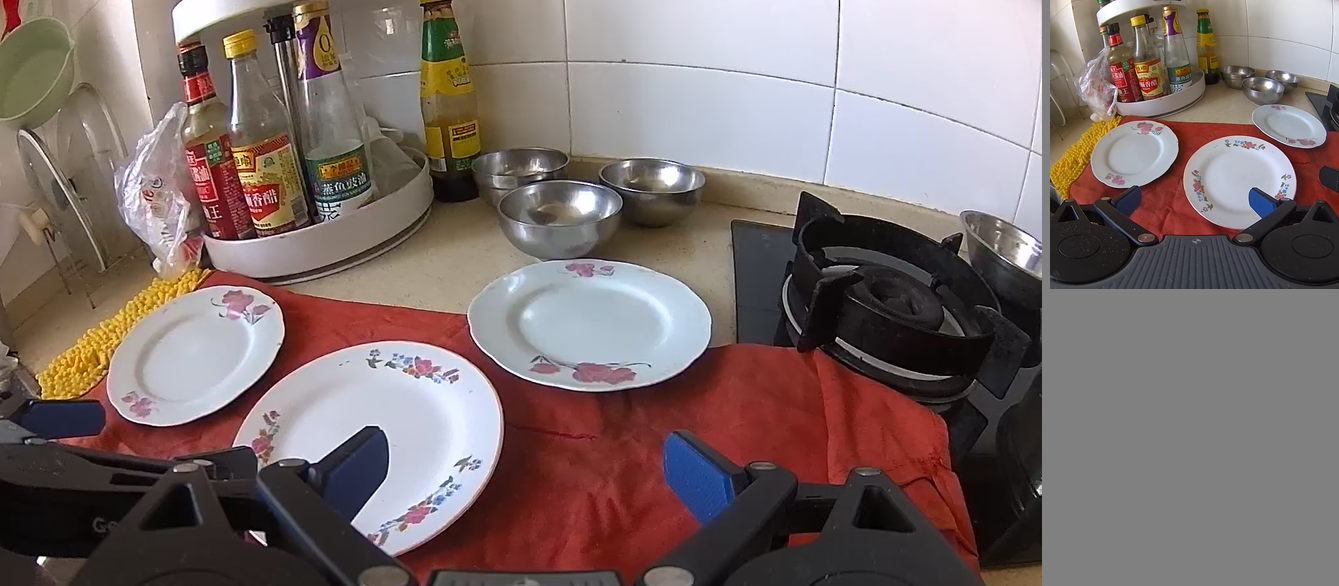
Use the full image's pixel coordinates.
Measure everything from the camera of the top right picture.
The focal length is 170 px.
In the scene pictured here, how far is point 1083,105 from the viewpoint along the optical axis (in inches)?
18.51

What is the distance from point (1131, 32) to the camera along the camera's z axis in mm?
466

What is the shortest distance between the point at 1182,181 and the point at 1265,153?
14.7 centimetres

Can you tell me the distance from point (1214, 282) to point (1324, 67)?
70.2 centimetres

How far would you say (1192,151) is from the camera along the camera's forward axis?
30.9 cm

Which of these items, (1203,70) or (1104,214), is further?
(1203,70)

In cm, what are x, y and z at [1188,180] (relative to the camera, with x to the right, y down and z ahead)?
(-0.9, 5.3, 24.5)

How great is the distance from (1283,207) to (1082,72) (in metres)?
0.451

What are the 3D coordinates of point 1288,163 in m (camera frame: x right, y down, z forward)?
(0.152, 0.030, 0.238)

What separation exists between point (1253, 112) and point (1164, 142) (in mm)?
208

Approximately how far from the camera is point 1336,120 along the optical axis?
32.0 centimetres

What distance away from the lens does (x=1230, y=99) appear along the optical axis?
0.451 m

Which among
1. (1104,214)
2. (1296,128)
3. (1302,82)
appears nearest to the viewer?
(1104,214)

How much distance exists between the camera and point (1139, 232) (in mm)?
61

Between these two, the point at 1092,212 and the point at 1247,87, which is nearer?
the point at 1092,212

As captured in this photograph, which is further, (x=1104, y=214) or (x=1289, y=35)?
(x=1289, y=35)

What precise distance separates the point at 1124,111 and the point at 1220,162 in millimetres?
288

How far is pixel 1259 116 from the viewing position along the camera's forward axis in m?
0.348

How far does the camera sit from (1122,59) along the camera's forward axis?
31.8cm

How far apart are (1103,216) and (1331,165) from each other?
1.143ft

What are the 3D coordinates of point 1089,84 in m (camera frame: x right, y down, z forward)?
(-0.241, -0.139, 0.308)

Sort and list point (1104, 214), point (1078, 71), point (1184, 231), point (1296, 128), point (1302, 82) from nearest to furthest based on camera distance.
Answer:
1. point (1104, 214)
2. point (1184, 231)
3. point (1296, 128)
4. point (1078, 71)
5. point (1302, 82)

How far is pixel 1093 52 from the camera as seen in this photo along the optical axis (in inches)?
15.40
